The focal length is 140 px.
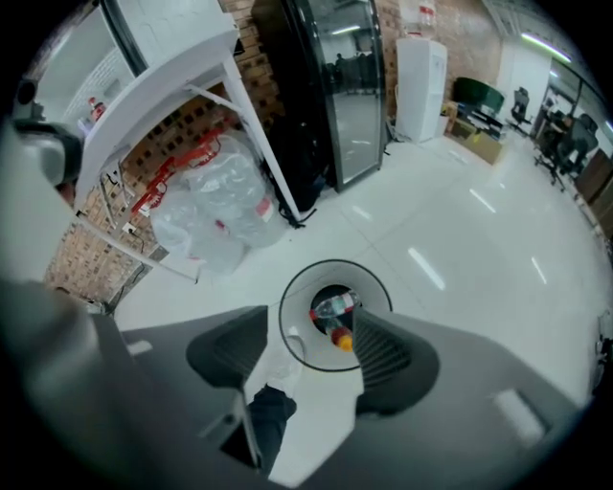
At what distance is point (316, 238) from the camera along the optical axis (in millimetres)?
682

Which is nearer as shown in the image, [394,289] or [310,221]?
[394,289]

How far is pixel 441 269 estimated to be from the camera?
463 mm

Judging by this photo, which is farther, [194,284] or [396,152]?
[396,152]

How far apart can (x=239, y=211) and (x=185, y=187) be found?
0.251 meters

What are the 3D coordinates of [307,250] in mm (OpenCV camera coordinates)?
(-1, 45, 661)

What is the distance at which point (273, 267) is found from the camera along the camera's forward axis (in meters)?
0.654

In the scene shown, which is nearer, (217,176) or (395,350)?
(395,350)

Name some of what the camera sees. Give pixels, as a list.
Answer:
- red label (334, 309)
- orange-capped bottle (342, 337)
- bin (290, 304)
- black glass-door fridge (330, 87)

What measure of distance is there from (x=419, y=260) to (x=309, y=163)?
2.095 feet

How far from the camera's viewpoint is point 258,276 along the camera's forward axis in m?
0.650

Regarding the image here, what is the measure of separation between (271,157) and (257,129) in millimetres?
107

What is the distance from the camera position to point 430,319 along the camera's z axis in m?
0.390

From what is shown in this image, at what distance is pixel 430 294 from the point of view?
17.07 inches

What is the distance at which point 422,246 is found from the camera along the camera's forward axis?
53.1 centimetres

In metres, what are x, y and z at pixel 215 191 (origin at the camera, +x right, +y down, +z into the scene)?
(-0.296, -0.155, 0.399)

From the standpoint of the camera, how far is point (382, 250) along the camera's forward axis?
573 millimetres

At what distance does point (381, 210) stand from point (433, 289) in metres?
0.432
